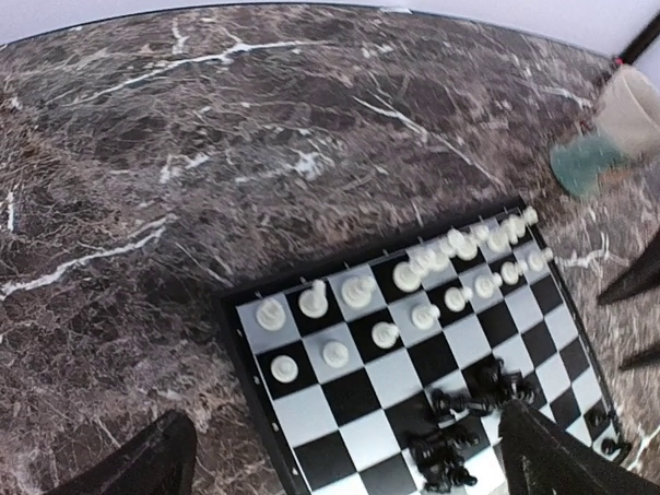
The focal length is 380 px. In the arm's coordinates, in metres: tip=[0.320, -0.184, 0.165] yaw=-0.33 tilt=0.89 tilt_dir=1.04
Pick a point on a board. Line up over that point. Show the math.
Board: at (336, 428)
Spot straight below the gripper: (297, 415)
Error right in the image ≈ 0.025 m
Error up in the image ≈ -0.009 m
Image right, in the arm's axes = (cos(yaw), sin(yaw)) = (cos(-0.33), sin(-0.33)) = (0.946, -0.324)
Image up, in the arm's axes = (-sin(yaw), cos(yaw)) = (0.324, 0.946)
Move = error right × image right + error up × image up = 0.025 × (0.946, -0.324) + (-0.009) × (0.324, 0.946) = (0.021, -0.017) m
Goal = tip + move = (0.320, -0.184) + (0.021, -0.017) = (0.341, -0.201) m
Distance to move = √(0.021² + (-0.017)²) = 0.027 m
Lined up before moving (within 0.02 m)? 0.027 ≥ 0.02, so no
